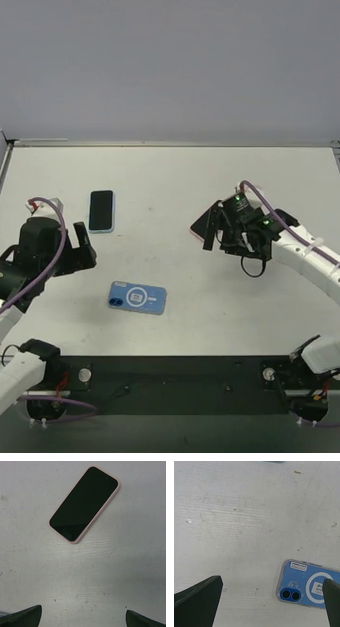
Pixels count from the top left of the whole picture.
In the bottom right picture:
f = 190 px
* **left/right shift for the blue phone near (317,584) (cm):** right: 7.3
* **the blue phone near (317,584) ahead of fingertips along the approach axis (cm):** 9.5
